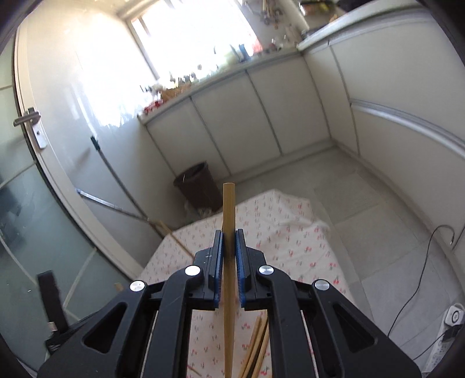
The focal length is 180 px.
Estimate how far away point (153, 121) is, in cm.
113.9
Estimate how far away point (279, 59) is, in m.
0.88
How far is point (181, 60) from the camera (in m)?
1.40
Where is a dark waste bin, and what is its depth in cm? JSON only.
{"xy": [199, 186], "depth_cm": 107.9}
